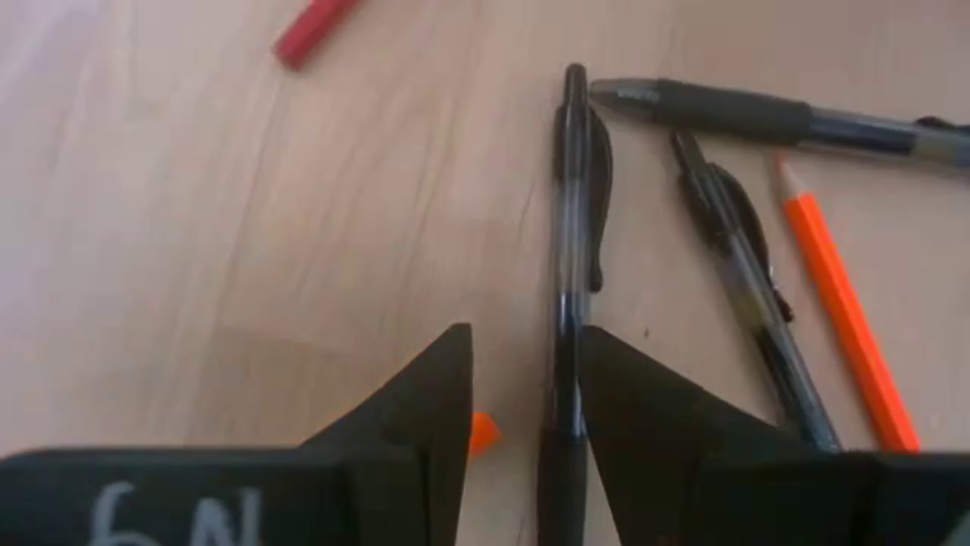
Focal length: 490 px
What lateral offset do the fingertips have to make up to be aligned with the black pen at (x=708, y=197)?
right: 0.045 m
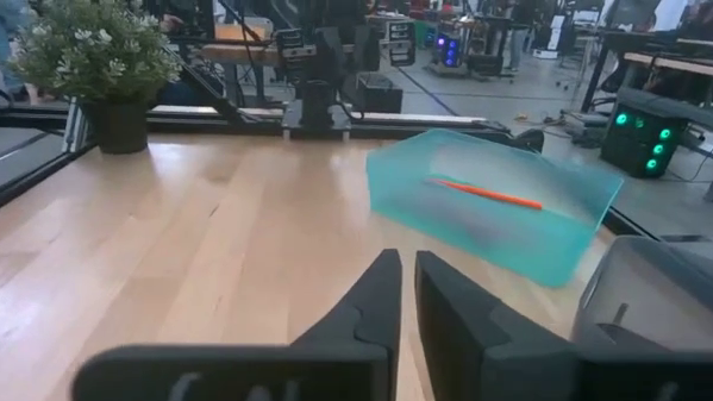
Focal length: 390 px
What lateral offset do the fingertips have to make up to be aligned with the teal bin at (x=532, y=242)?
right: 0.141 m
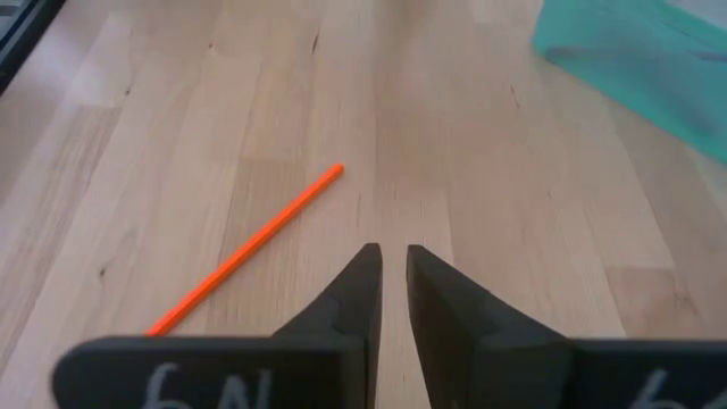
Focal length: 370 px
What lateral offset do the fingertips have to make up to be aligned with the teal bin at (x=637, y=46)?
right: 0.188 m
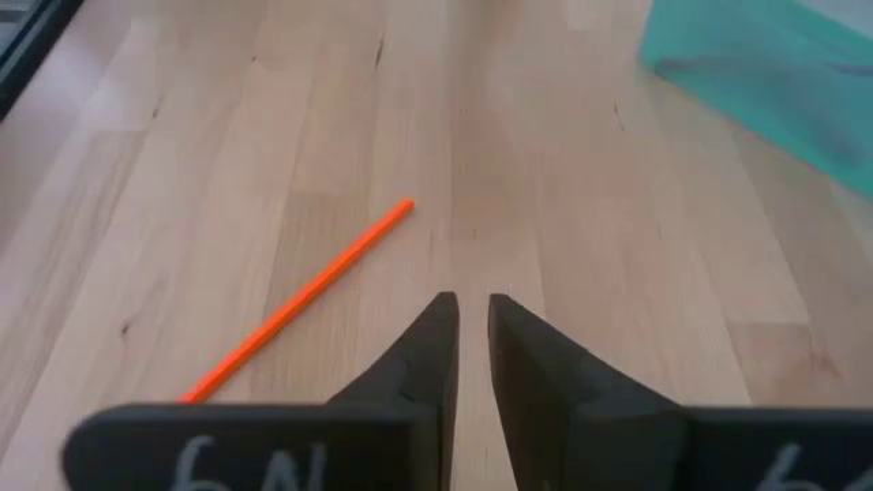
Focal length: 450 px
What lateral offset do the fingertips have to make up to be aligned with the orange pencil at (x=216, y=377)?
left: 0.110 m
